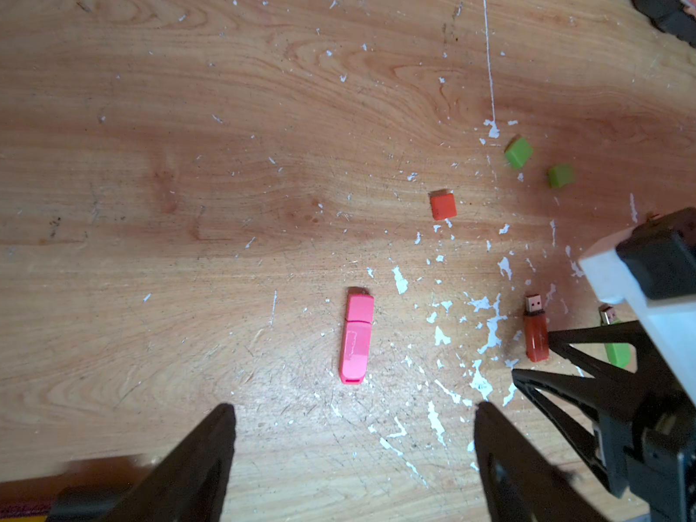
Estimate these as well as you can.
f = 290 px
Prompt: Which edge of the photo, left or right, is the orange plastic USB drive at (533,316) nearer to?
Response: Right.

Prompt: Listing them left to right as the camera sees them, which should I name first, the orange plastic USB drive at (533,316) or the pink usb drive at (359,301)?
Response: The pink usb drive.

